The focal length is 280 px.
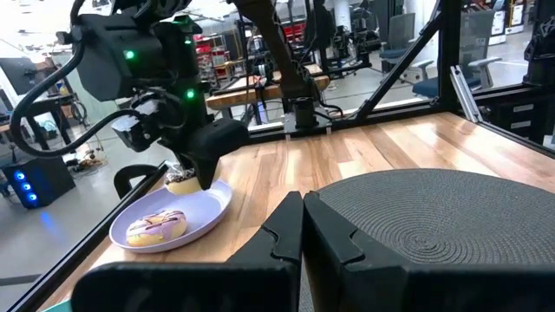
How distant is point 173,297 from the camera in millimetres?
35

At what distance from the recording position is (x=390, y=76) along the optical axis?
719 millimetres

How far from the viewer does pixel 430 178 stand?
0.440 meters

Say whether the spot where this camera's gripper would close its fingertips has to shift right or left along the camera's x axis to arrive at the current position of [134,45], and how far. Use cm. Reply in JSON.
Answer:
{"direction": "left", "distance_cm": 15.3}

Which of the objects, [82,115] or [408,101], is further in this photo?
[82,115]

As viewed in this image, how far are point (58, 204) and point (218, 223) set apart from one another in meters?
3.017

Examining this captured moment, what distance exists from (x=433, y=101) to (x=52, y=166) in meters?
3.322

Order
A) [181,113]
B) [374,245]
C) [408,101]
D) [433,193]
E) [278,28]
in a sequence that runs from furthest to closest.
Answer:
1. [408,101]
2. [278,28]
3. [433,193]
4. [181,113]
5. [374,245]

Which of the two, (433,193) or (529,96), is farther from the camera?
(529,96)

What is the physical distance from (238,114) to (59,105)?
2.738 metres

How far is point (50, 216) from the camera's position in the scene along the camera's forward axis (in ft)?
8.039

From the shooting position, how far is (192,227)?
1.445 ft

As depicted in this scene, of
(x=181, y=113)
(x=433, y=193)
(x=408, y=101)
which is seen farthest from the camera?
(x=408, y=101)

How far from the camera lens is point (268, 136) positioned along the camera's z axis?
0.775m

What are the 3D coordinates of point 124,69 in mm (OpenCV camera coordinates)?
(-149, -85, 268)

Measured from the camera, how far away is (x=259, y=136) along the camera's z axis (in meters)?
0.779

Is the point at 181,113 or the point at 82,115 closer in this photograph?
the point at 181,113

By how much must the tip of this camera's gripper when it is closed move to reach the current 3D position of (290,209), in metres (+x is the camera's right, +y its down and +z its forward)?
(-0.007, -0.003, -0.022)

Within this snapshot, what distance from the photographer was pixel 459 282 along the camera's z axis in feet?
0.116

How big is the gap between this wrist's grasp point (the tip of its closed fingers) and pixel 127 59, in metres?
0.250

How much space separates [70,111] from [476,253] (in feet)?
14.786

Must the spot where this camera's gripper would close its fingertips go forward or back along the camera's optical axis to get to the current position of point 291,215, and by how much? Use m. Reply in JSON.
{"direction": "back", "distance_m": 0.027}

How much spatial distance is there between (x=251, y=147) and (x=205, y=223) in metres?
0.347

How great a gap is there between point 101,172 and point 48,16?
6.593ft

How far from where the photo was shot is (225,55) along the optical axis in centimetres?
345.1

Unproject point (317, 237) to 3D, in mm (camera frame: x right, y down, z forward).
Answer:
(10, 22, 77)

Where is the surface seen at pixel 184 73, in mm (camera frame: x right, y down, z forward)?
(-113, -101, 333)
